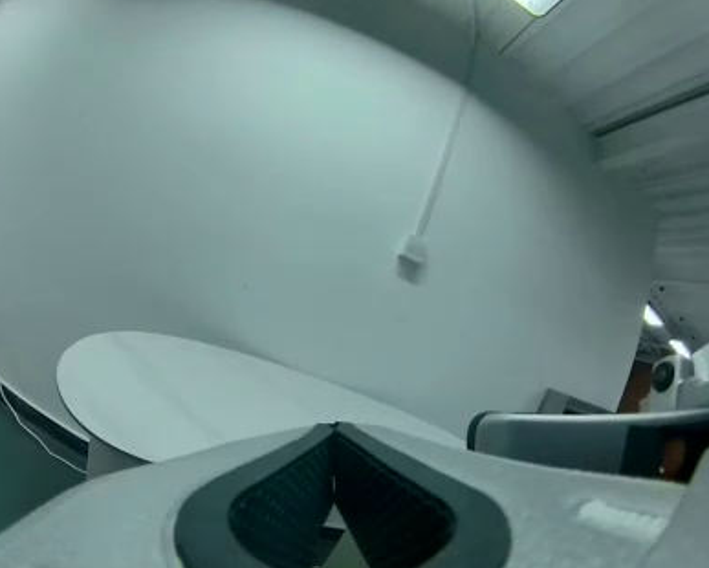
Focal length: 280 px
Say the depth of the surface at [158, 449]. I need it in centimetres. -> About 31.4cm
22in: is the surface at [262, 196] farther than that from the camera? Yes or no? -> Yes
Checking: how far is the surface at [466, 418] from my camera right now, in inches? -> About 44.3in
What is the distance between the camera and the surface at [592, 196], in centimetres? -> About 135.8cm
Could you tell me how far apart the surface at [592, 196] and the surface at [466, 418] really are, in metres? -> About 1.489m
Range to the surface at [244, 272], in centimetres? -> About 92.5cm
